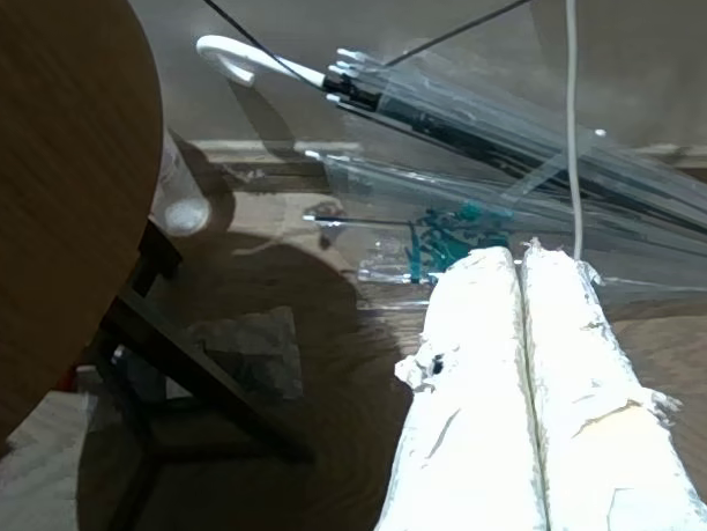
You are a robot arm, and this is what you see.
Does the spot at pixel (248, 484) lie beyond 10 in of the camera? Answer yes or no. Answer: yes
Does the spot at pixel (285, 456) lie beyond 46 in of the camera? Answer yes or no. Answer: no
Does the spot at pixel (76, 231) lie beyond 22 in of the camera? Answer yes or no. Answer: no
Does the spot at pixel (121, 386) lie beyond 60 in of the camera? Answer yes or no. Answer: no
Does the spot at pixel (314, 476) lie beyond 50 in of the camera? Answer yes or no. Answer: no
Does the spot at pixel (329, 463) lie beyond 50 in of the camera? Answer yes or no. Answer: no
